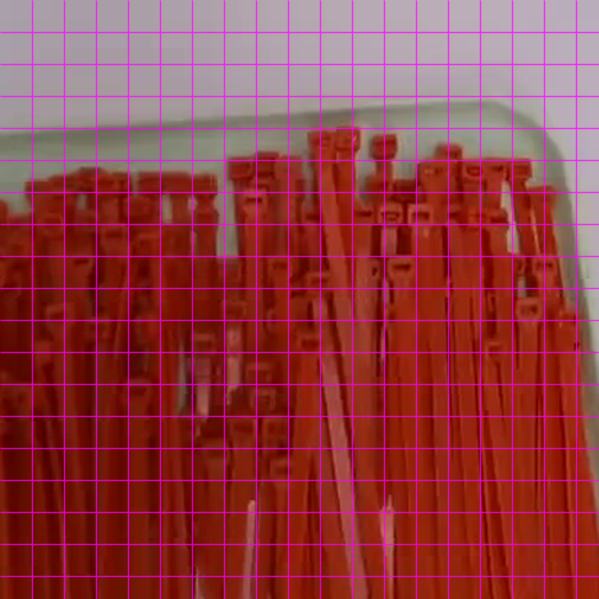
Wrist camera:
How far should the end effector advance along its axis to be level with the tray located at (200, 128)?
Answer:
Approx. 17.8 centimeters.
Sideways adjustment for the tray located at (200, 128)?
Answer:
3.2 centimeters to the left.
